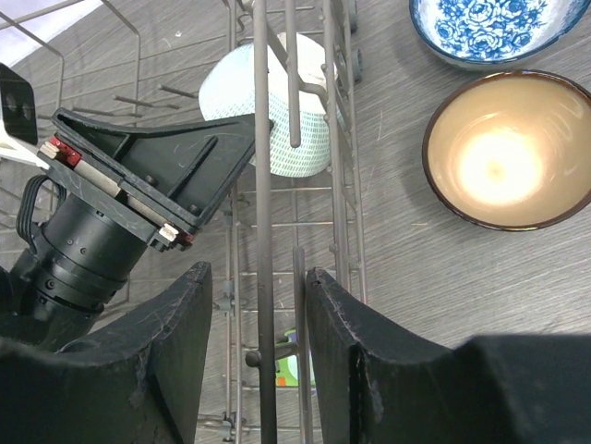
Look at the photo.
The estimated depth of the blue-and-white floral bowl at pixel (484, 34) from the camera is 32.7 cm.
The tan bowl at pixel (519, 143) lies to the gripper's right.
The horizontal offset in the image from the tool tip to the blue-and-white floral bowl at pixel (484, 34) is 18.5 cm to the right.
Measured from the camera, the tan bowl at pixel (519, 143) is 29.9 cm away.
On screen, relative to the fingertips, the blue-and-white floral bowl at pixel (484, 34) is higher.
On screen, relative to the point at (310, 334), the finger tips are higher.
